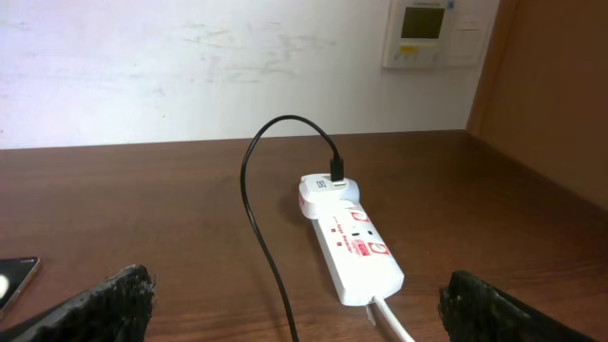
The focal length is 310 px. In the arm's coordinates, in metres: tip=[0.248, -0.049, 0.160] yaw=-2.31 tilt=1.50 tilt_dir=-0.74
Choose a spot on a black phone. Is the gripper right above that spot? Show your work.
Black phone: pixel (20, 267)
Spot straight below the gripper: below the image
Error right in the image: about -0.281 m
Error up in the image: about 0.155 m
Image right, in the arm's axes = (cos(yaw), sin(yaw)) = (cos(-2.31), sin(-2.31)) = (-0.674, -0.739)
Image up, in the arm's axes = (-sin(yaw), cos(yaw)) = (0.739, -0.674)
Move = error right * image right + error up * image up = -0.281 * (-0.674, -0.739) + 0.155 * (0.739, -0.674) = (0.304, 0.103) m
Target = tip + move = (0.248, -0.049) + (0.304, 0.103) = (0.552, 0.054) m
Length of the move = sqrt(0.304^2 + 0.103^2) = 0.321 m
Lined up (within 0.02 m)? 0.321 >= 0.02, so no
